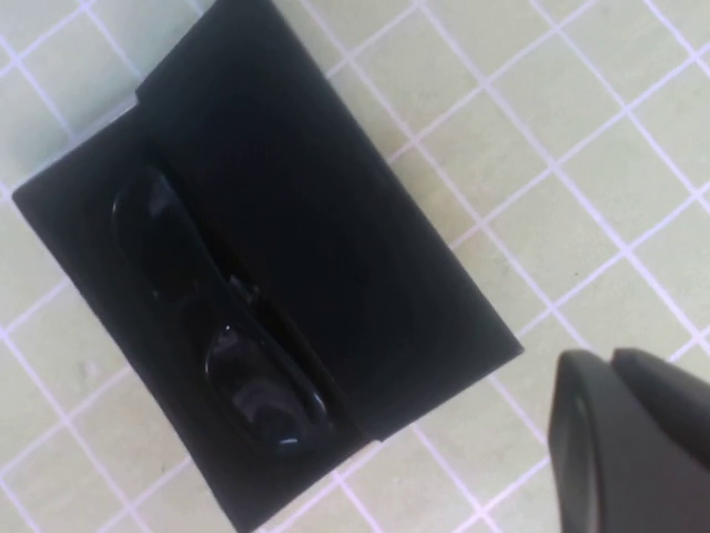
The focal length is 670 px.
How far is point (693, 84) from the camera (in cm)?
29.8
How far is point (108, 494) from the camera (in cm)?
29.4
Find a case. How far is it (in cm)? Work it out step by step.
Location: (334, 245)
Edge pixels: (140, 86), (380, 440)
Size in pixels = √((380 − 140)² + (440 − 86)²) = 428 px
Physical size ≈ 16.0 cm
Depth = focal length × physical size ÷ size in pixels = 670 × 16.0 ÷ 428 = 25.0 cm
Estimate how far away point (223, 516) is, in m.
0.293
